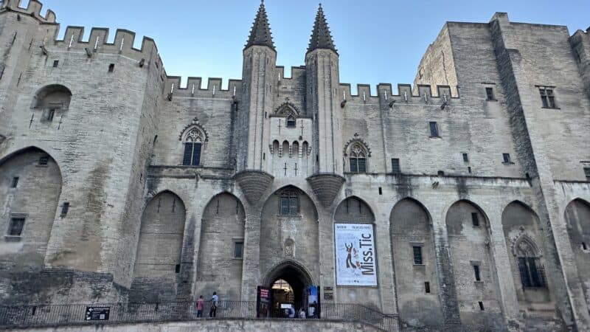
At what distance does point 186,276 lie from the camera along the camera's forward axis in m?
19.7

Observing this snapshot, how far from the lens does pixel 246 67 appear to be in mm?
24250

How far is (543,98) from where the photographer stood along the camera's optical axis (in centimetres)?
2644

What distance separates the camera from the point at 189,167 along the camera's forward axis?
22297 mm

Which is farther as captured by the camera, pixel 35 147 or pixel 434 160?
pixel 434 160

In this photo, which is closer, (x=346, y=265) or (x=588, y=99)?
(x=346, y=265)

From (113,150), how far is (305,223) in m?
9.76

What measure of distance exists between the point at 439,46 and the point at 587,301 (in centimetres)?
1834

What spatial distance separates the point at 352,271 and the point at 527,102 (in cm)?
1466

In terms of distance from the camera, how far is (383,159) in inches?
960

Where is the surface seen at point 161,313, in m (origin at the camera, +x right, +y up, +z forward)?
(-5.89, -6.51, 18.94)

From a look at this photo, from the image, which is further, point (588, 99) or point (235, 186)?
point (588, 99)

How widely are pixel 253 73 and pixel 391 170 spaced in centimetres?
940

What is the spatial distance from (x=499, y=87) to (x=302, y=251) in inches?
655

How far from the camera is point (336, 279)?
20438mm

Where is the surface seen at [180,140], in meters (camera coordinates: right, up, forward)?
(-6.34, 1.41, 23.77)

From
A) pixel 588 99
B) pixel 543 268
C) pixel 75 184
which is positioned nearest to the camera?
pixel 75 184

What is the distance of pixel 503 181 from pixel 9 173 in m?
24.4

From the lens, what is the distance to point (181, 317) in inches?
681

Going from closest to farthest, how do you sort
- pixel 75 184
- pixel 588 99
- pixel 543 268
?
pixel 75 184, pixel 543 268, pixel 588 99

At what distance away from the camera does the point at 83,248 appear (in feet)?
57.2

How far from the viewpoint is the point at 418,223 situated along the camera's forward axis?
22.4 m

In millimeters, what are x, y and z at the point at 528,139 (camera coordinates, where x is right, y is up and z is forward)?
(13081, 1509, 24109)
